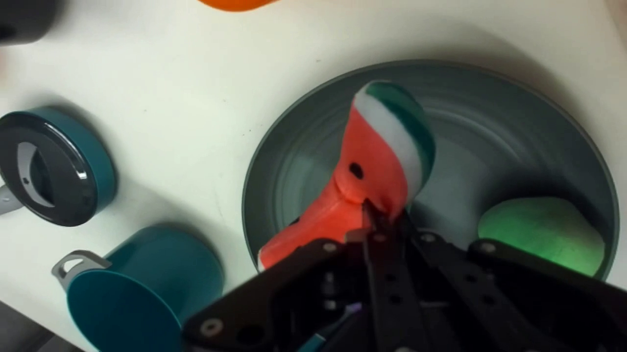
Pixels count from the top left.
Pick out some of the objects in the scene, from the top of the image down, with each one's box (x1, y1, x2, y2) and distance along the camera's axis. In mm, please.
- dark gray plate: [242, 60, 619, 278], 232 mm
- black object: [0, 108, 116, 226], 309 mm
- teal cup: [52, 226, 223, 352], 364 mm

